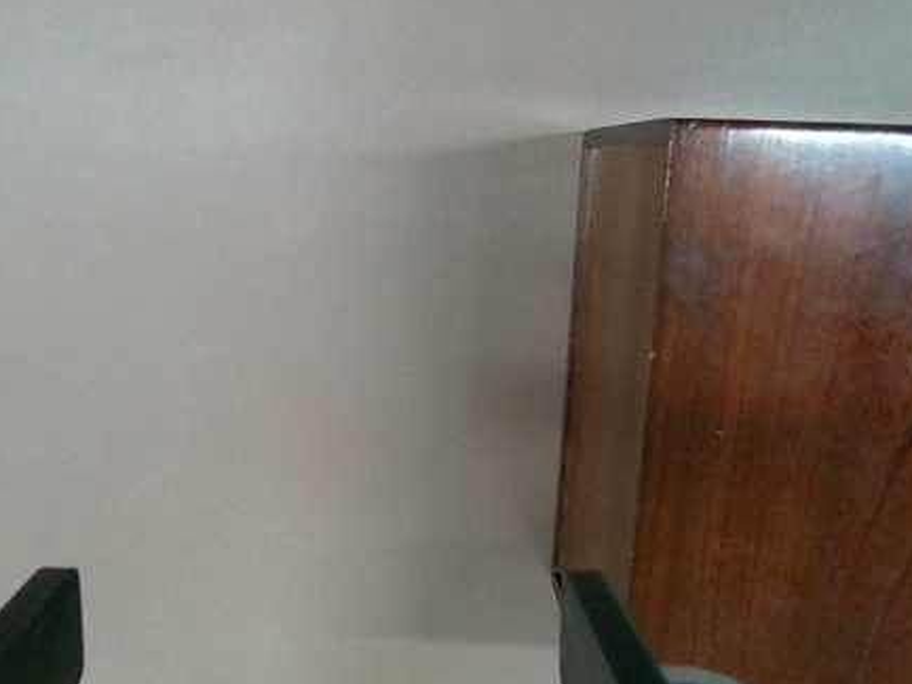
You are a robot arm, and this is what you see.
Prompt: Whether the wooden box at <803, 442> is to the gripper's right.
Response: Yes

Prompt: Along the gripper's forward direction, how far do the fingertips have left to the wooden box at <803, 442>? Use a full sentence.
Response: Along where the gripper points, the separation between its tips and the wooden box at <803, 442> is 237 mm.

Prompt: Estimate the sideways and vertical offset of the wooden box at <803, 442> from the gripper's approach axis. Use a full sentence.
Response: The alignment correction needed for the wooden box at <803, 442> in the gripper's frame is 224 mm right and 27 mm down.

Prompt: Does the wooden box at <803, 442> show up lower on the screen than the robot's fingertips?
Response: No.

